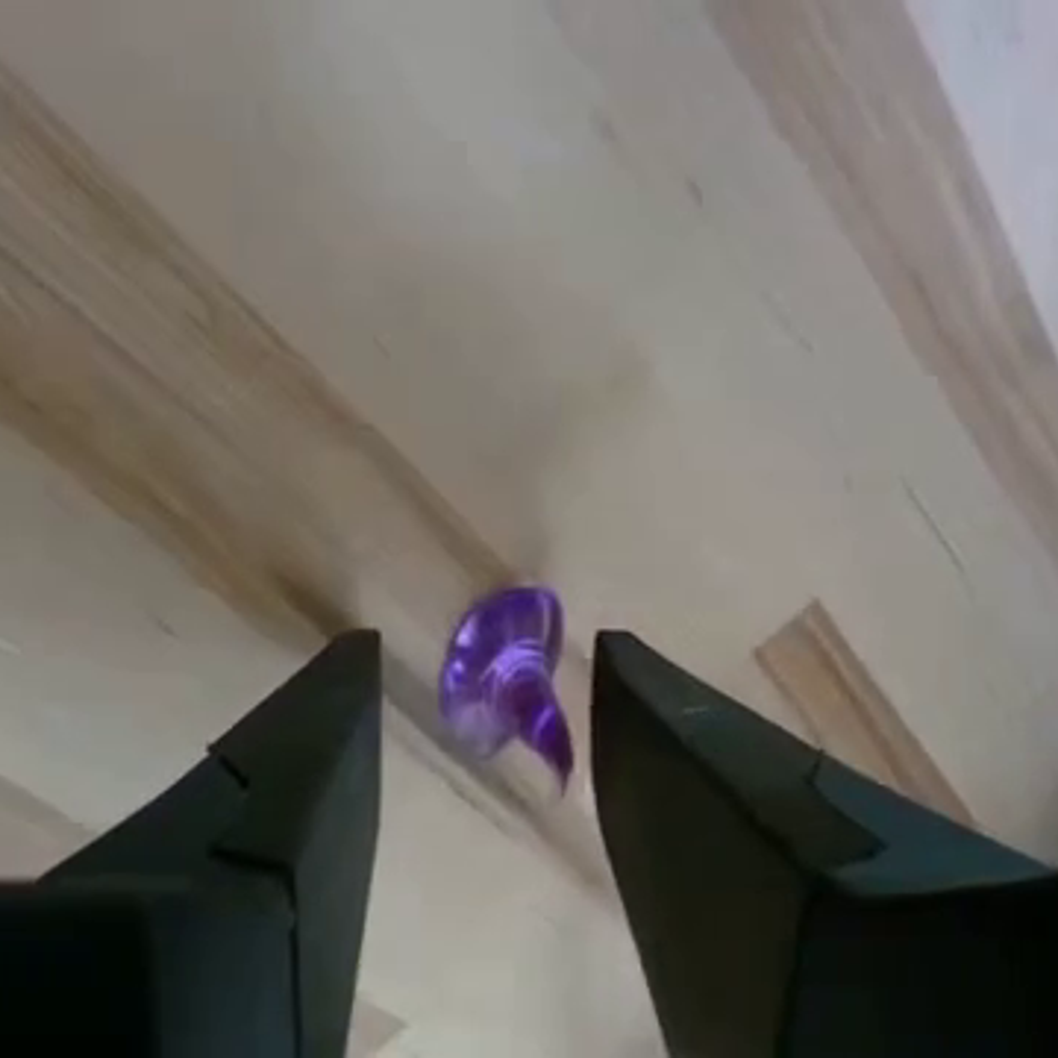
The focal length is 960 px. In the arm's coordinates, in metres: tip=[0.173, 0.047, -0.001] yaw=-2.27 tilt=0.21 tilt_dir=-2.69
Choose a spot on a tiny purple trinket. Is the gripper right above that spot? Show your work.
Tiny purple trinket: at (509, 683)
Spot straight below the gripper: (484, 642)
Offset right in the image ≈ 0.003 m
Offset up in the image ≈ -0.005 m
Image right, in the arm's axes = (cos(yaw), sin(yaw)) = (cos(-2.27), sin(-2.27)) = (-0.644, -0.765)
Image up, in the arm's axes = (-sin(yaw), cos(yaw)) = (0.765, -0.644)
Move = offset right · image right + offset up · image up = 0.003 · (-0.644, -0.765) + (-0.005) · (0.765, -0.644) = (-0.006, 0.001) m
Target = tip + move = (0.173, 0.047) + (-0.006, 0.001) = (0.167, 0.048) m
Distance to move = √((-0.006)² + 0.001²) = 0.006 m
Lined up (within 0.02 m)? 0.006 < 0.02, so yes
